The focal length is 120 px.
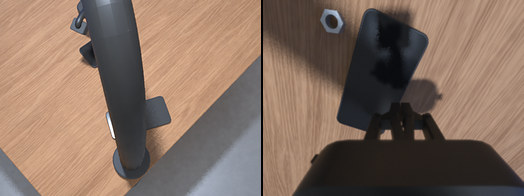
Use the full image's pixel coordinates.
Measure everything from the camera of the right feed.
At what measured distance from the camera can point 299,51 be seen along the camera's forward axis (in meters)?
0.144

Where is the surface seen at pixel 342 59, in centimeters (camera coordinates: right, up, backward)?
(-6.1, 4.5, -14.8)

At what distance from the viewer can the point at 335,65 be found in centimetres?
15.1

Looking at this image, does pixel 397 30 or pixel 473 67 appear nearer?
pixel 397 30

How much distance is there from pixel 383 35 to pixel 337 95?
9.9 centimetres

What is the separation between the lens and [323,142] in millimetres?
208

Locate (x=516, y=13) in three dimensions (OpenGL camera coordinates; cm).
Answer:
(12.6, 8.6, -12.8)

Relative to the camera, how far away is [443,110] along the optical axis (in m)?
0.180

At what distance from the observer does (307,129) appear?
196mm

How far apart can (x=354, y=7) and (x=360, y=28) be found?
0.022 metres

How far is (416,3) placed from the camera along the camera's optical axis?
12.4cm

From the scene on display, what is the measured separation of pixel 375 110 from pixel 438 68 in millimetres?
98

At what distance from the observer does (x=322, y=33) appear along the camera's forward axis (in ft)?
0.445

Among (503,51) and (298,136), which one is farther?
(298,136)

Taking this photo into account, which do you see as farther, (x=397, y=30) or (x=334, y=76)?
(x=334, y=76)

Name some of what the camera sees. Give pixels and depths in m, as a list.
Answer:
- phone (379,68): 0.144 m
- nut (327,23): 0.126 m

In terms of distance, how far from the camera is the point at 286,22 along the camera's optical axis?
131 mm

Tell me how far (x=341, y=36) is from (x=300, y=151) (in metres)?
0.208
